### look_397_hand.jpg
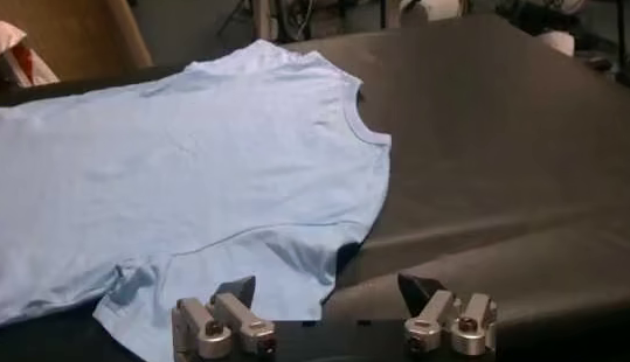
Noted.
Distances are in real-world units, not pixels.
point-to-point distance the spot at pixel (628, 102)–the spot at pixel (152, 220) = 21.4 in.
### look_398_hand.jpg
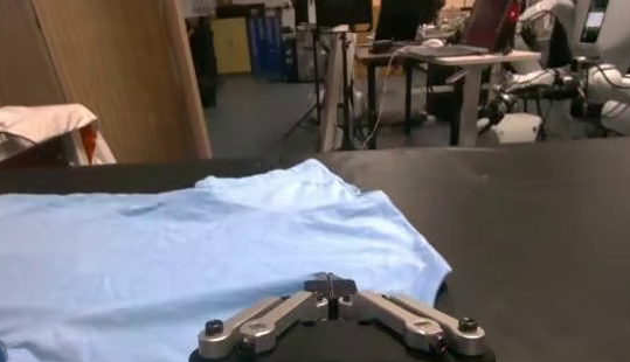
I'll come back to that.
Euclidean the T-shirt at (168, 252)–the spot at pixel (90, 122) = 39.1 in.
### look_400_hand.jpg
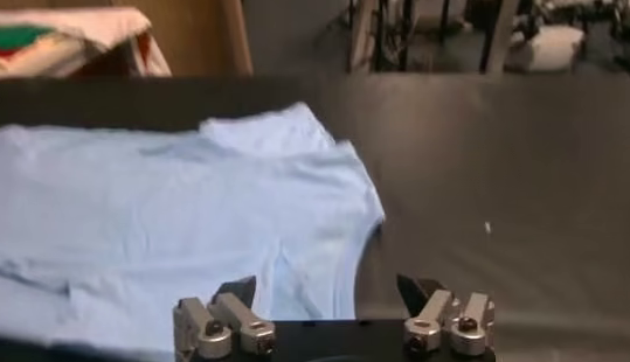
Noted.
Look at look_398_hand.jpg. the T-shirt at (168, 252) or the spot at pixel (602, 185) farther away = The spot at pixel (602, 185).
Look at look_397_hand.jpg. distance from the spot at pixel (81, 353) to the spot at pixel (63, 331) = 1.4 in.
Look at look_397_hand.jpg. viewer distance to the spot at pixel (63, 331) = 11.4 in.
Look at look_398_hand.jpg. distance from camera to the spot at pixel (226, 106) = 188.1 in.
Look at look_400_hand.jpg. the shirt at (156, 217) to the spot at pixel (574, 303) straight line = 15.4 in.
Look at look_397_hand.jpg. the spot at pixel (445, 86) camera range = 20.9 in.
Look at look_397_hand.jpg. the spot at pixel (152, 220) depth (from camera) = 14.4 in.
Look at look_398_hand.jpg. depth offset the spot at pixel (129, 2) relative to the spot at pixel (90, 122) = 20.9 in.
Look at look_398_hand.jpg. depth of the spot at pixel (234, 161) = 21.4 in.
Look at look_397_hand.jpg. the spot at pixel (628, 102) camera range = 17.8 in.
